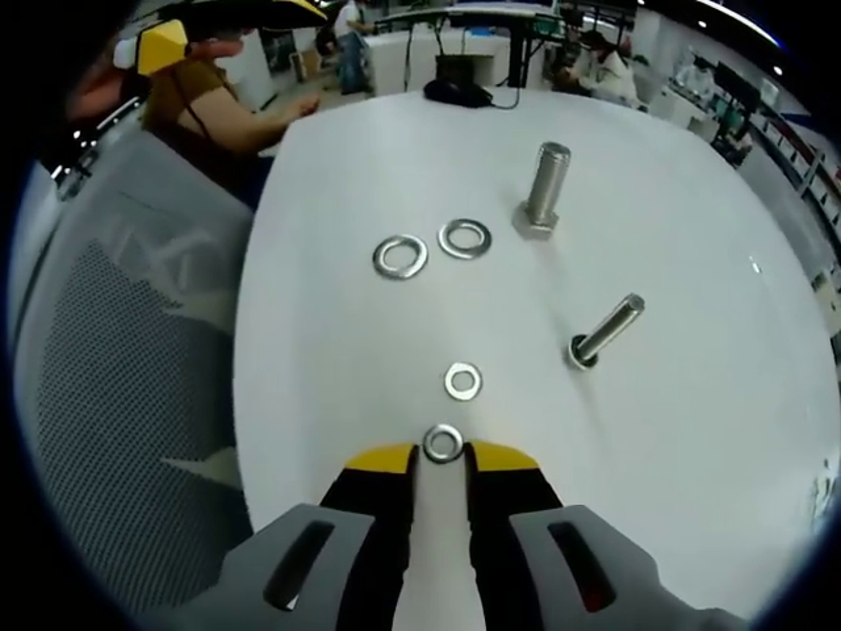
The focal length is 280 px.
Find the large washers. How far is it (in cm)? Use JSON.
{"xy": [381, 257], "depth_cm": 17.7}
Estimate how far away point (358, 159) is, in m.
0.244
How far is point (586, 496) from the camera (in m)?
0.105
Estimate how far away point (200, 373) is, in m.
0.145
